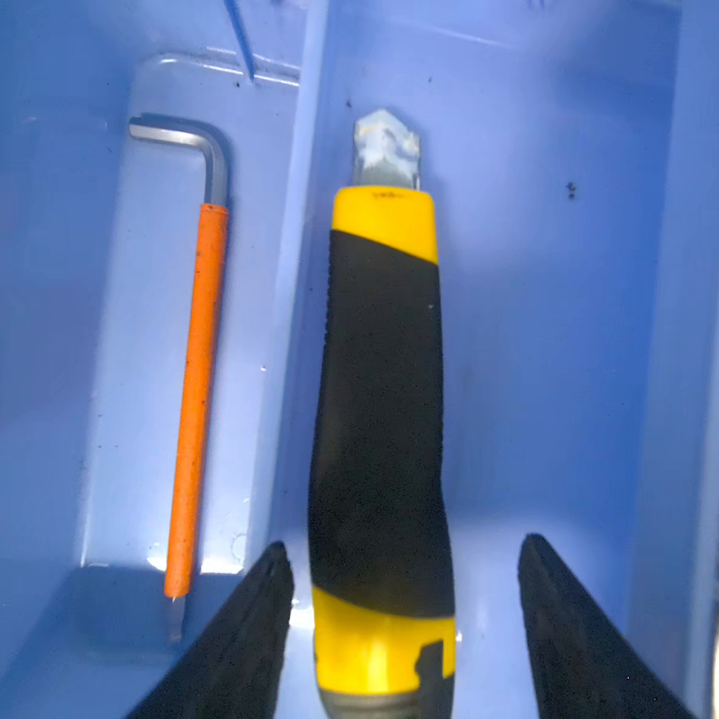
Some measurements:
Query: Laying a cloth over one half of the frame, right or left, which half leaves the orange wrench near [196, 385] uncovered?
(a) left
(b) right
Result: b
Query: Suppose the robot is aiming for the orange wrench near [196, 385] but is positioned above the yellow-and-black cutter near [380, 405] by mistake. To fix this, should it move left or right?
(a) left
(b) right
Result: a
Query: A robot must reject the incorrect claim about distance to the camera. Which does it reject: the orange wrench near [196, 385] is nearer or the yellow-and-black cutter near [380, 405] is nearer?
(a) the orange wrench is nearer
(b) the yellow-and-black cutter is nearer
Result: a
